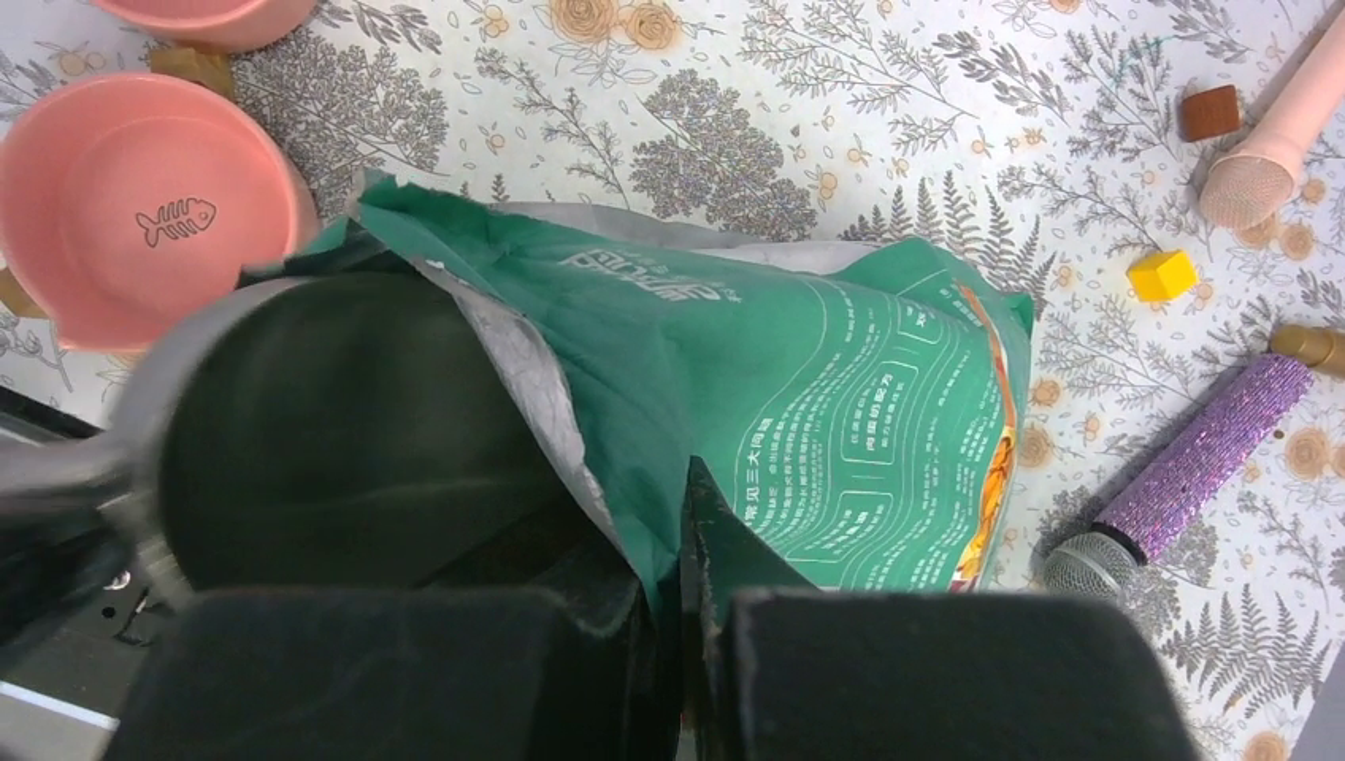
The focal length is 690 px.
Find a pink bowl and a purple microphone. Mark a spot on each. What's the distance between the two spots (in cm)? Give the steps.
Pink bowl: at (156, 197), depth ≈ 34.1 cm
Purple microphone: at (1150, 511), depth ≈ 44.6 cm
Gap across the image ≈ 59.9 cm
Depth gap = 44.6 - 34.1 = 10.5 cm
Distance = √(gap across the image² + depth gap²) = √(59.9² + 10.5²) = 60.8 cm
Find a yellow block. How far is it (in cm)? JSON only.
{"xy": [1164, 276], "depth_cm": 45.7}
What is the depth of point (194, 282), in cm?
34.5
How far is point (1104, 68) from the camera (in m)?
0.466
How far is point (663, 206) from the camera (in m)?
0.415
